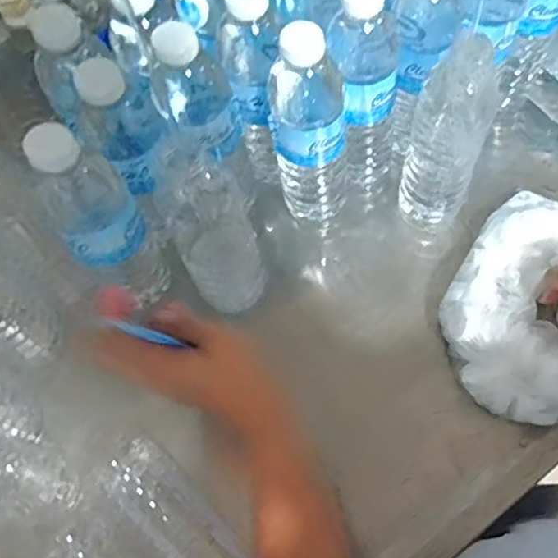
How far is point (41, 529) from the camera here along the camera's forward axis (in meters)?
0.505

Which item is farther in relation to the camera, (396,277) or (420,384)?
(396,277)

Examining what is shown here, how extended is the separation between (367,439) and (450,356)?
112 millimetres

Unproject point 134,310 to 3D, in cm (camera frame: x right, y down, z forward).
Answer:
(-13.0, 3.1, 56.9)

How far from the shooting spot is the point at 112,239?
0.483 meters

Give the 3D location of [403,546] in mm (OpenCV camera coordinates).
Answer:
(100, 216, 454)

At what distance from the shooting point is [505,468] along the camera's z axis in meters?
0.484

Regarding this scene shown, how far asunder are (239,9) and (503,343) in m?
0.330

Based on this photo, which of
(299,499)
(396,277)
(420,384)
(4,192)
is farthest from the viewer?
(396,277)

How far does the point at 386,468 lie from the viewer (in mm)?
486

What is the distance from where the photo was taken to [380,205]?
62.1cm

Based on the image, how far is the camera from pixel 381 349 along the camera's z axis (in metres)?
0.540

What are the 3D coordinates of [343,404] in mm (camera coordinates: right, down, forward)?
(58, 112, 515)

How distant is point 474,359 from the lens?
48.7cm

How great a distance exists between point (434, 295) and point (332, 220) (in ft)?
0.418

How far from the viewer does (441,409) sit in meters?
0.510

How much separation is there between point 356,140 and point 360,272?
12.2 cm

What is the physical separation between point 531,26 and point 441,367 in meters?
0.322

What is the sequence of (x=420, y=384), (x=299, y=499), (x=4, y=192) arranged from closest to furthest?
(x=299, y=499), (x=4, y=192), (x=420, y=384)

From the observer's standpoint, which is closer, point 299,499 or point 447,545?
point 299,499

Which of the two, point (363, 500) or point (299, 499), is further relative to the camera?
point (363, 500)

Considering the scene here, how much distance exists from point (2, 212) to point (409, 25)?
35.1 cm

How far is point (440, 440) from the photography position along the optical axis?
0.499 m
